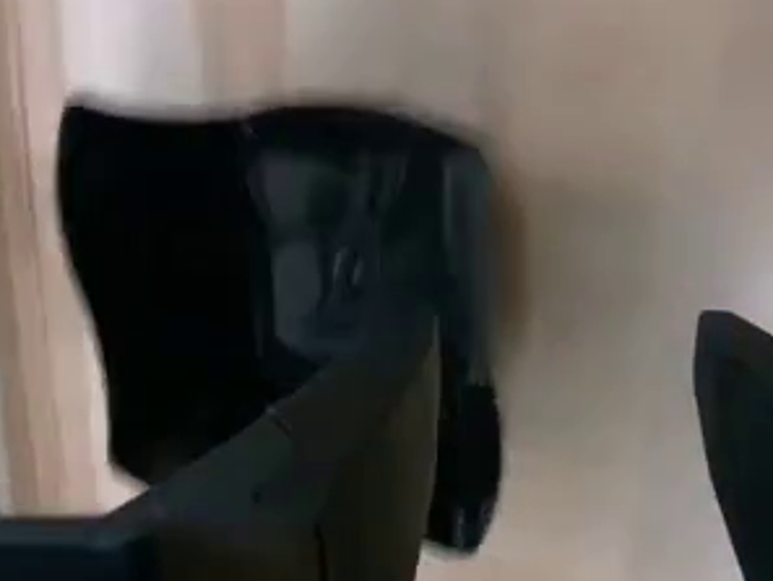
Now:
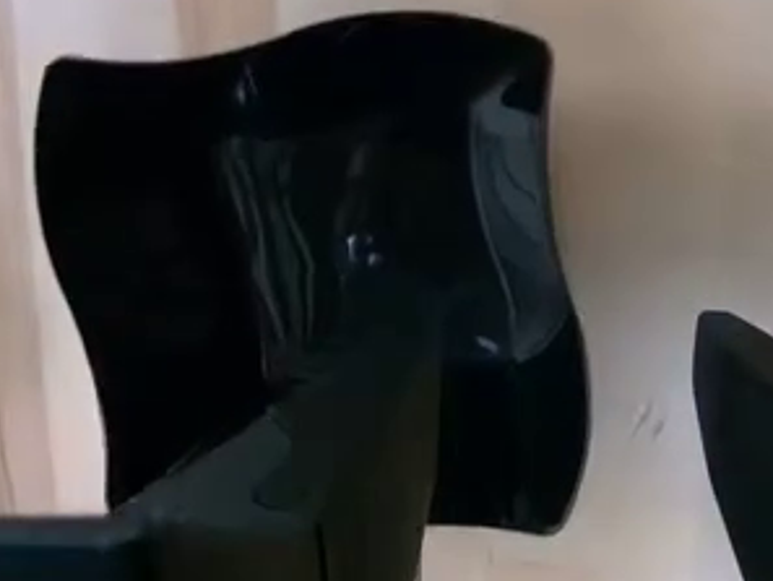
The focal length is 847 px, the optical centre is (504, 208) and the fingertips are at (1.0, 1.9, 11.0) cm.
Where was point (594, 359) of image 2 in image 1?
[509, 411]
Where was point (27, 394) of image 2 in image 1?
[68, 349]
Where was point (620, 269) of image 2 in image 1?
[559, 321]
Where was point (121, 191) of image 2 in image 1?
[131, 214]
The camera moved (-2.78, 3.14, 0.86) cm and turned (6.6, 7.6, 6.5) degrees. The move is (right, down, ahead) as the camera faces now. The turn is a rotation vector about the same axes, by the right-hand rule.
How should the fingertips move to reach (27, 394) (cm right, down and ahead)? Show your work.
In image 1: (68, 349)
Lens distortion: small
With the camera's turn undone = (68, 349) rotated by (-6.6, -7.6, -6.5) degrees = (-75, 530)
Disparity in y = 530 − 394 = 136 px
Pixels from centre = 530 − 208 = 322 px
Depth = (focal length × move down − pixels from centre × move ahead) ÷ disparity = (847 × 3.14 − 322 × 0.86) ÷ 136 = (2659.58 − 276.92) ÷ 136 = 2382.66 ÷ 136 = 17.5 cm
Right of the camera ≈ -10.0 cm
Down from the camera ≈ 3.9 cm
From the fingertips = (right, down, depth) − fingertips = (-10.0, 3.9, 17.5) − (1.0, 1.9, 11.0) = (-11.0, 2.0, 6.5) cm
Between the fingers? no
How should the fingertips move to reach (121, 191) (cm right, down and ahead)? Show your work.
In image 1: (131, 214)
Lens distortion: small
With the camera's turn undone = (131, 214) rotated by (-6.6, -7.6, -6.5) degrees = (-8, 369)
Disparity in y = 369 − 191 = 178 px
Pixels from centre = 369 − 208 = 161 px
Depth = (focal length × move down − pixels from centre × move ahead) ÷ disparity = (847 × 3.14 − 161 × 0.86) ÷ 178 = (2659.58 − 138.46) ÷ 178 = 2521.12 ÷ 178 = 14.2 cm
Right of the camera = (x − centre x) × depth ÷ focal length = (121 − 504) × 14.2 ÷ 847 = -6.4 cm
Down from the camera = (y − centre y) × depth ÷ focal length = (191 − 208) × 14.2 ÷ 847 = -0.3 cm
From the fingertips = (right, down, depth) − fingertips = (-6.4, -0.3, 14.2) − (1.0, 1.9, 11.0) = (-7.4, -2.2, 3.2) cm
Between the fingers? no
